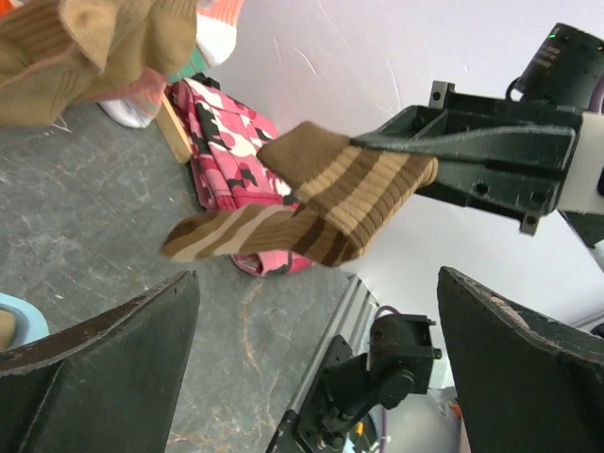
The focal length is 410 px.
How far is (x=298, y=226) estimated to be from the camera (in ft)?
0.660

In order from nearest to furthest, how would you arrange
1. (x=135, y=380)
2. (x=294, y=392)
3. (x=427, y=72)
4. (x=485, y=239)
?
(x=135, y=380)
(x=294, y=392)
(x=427, y=72)
(x=485, y=239)

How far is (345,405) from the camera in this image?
480mm

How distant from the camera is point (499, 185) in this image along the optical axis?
0.762ft

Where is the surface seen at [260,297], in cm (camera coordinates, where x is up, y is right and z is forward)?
(-9.0, -5.1, 51.8)

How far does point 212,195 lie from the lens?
1.673 feet

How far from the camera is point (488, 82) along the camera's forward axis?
63.7cm

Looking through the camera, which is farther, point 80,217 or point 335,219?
point 80,217

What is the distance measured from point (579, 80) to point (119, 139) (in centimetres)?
44.9

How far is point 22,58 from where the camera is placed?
0.818 feet

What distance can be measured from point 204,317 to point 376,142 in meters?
0.287

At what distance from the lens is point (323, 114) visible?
0.728 meters

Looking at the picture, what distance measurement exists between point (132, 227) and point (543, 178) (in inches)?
14.29

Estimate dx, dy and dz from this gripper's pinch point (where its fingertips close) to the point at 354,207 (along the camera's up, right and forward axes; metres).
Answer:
(0.028, 0.019, 0.038)

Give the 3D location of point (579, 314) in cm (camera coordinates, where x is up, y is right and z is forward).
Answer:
(-15.8, 49.8, 70.0)

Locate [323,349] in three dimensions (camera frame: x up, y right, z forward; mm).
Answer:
(-171, 30, 563)

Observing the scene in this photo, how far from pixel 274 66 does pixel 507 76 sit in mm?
390

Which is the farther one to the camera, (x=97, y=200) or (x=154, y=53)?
(x=97, y=200)

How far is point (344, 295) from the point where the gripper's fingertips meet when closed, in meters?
0.574

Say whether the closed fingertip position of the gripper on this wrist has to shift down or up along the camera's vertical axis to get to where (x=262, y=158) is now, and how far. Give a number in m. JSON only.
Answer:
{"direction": "up", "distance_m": 0.053}

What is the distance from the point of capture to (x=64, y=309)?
319mm

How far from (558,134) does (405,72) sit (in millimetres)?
497

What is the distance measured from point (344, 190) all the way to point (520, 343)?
121 millimetres

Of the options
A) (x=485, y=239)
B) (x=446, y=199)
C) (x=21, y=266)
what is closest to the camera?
(x=446, y=199)

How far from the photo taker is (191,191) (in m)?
0.527

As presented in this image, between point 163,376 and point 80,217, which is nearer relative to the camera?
point 163,376

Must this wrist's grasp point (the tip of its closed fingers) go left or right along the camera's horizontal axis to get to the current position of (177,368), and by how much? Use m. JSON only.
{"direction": "left", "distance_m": 0.044}
